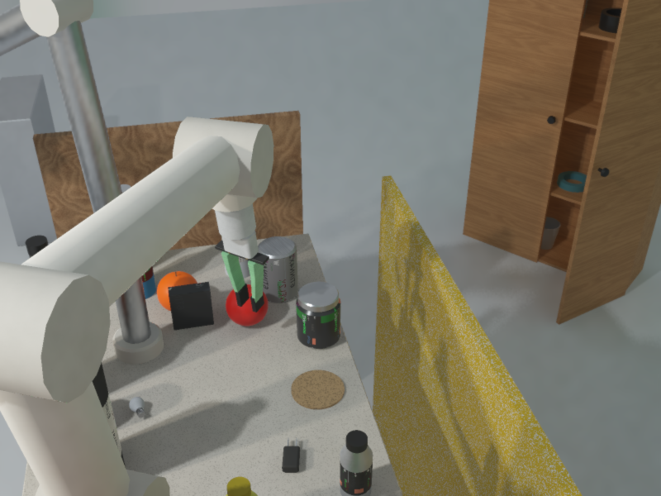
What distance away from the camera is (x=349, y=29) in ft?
16.58

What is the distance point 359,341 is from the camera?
7.973ft

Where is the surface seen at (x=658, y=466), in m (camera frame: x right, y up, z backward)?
(0.872, -0.580, -2.010)

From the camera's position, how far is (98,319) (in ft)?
2.18

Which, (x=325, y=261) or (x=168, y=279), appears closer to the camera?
(x=168, y=279)

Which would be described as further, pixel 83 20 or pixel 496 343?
pixel 496 343

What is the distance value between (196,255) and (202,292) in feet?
0.82

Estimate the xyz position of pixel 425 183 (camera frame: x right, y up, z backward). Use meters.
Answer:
(0.415, 0.278, -3.293)

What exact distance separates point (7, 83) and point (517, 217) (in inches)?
78.53

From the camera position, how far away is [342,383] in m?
1.27

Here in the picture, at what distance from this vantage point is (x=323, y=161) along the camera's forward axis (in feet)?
11.38

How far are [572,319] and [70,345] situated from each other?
7.087 feet

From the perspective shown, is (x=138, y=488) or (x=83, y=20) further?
(x=83, y=20)

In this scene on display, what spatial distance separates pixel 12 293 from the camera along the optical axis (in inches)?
23.66

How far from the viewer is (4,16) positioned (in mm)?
1060

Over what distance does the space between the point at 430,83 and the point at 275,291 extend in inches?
120.53

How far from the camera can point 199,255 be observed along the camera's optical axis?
1.59 metres
